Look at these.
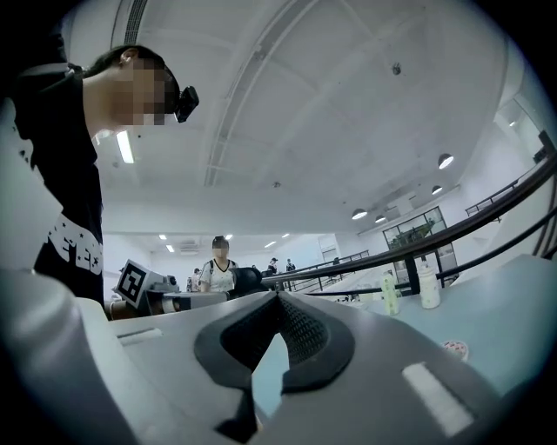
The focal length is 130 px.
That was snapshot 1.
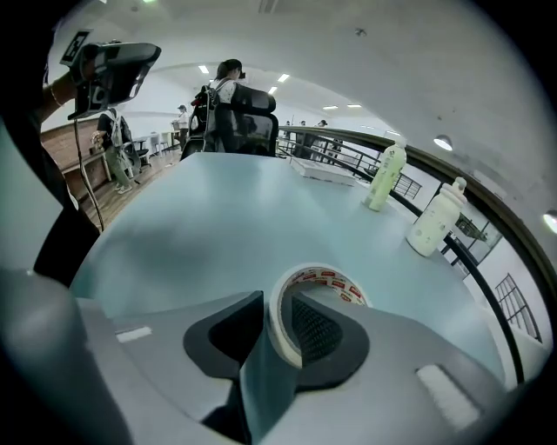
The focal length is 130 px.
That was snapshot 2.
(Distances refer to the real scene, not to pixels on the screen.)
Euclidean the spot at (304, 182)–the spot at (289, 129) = 189 cm
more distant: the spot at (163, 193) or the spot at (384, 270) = the spot at (163, 193)
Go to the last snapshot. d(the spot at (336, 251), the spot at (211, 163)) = 47 cm
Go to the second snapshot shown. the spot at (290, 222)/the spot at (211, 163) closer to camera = the spot at (290, 222)
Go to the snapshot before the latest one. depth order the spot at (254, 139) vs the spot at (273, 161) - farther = the spot at (273, 161)
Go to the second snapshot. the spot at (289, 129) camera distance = 173 cm
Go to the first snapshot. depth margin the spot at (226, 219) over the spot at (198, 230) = 46 cm
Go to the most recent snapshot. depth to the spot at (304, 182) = 40 cm
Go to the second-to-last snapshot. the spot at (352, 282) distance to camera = 512 cm
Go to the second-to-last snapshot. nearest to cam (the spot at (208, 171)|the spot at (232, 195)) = the spot at (208, 171)
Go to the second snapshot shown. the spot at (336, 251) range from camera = 18 cm
